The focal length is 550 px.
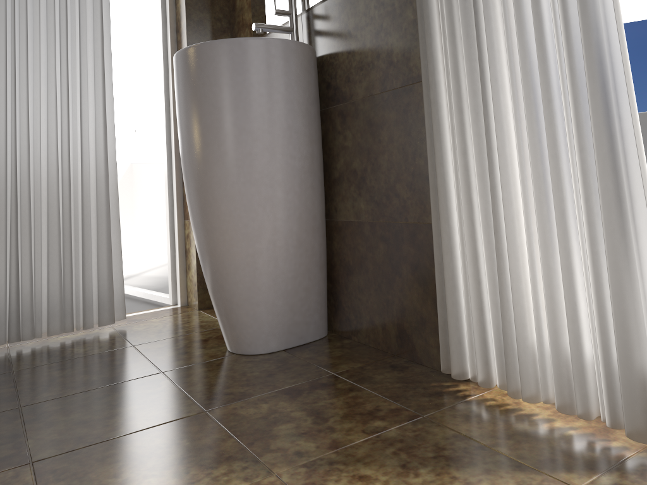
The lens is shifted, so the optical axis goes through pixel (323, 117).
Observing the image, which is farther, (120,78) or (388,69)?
(120,78)

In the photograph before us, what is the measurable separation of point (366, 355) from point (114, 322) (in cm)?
100

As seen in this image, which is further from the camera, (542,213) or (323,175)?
(323,175)

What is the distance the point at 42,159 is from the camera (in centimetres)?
198

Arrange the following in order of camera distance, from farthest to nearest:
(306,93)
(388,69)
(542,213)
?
(306,93) → (388,69) → (542,213)

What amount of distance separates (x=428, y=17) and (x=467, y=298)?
0.64 meters

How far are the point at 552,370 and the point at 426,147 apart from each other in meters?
0.52

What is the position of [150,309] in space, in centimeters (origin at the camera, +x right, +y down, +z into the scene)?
(-73, 81, 229)

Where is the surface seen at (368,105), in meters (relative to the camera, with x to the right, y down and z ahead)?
(0.13, -0.03, 1.58)

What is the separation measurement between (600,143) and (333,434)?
73 cm

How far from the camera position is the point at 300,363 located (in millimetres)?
1463

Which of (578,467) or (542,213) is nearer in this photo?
(578,467)

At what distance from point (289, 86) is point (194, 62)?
282mm

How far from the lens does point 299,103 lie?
63.1 inches

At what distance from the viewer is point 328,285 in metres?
1.76

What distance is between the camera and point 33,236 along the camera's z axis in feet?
6.31

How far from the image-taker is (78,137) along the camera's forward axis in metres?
2.04

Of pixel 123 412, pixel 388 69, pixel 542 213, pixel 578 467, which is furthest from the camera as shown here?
pixel 388 69

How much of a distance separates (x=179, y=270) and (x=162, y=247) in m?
0.20

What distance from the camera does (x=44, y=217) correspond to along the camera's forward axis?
6.41 feet

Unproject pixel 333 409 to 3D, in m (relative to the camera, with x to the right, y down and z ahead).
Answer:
(0.02, 0.62, 1.15)

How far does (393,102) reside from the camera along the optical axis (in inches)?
58.3

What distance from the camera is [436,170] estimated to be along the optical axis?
126cm
